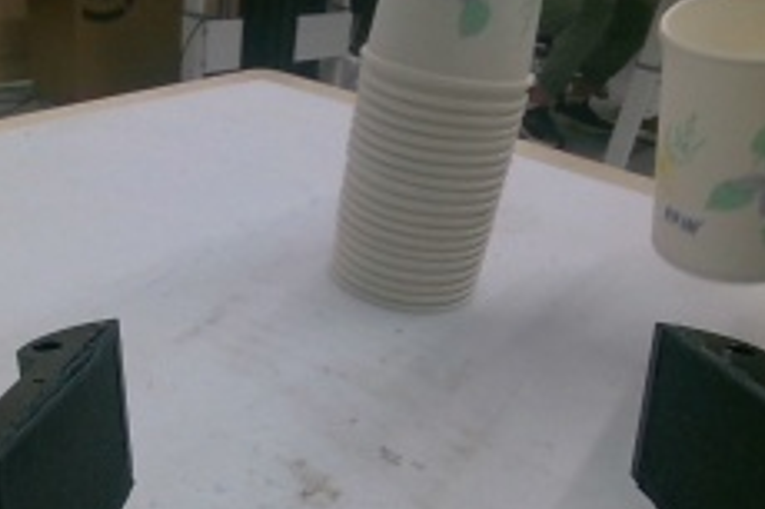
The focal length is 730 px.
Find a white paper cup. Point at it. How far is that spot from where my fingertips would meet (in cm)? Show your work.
Where the fingertips would meet: pixel (380, 406), depth ~ 11.4 cm
White paper cup: pixel (457, 8), depth ~ 26.5 cm
Forward = object depth - fingertip depth = 26.5 - 11.4 = 15.1 cm
Right of the fingertips ~ 4.1 cm
Down from the fingertips ~ -13.6 cm
Total distance = sqrt(forward**2 + right**2 + down**2) = sqrt(15.1**2 + 4.1**2 + (-13.6)**2) = 20.7 cm
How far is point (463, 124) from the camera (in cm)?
28.4
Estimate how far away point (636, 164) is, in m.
2.729
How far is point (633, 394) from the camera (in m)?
0.297
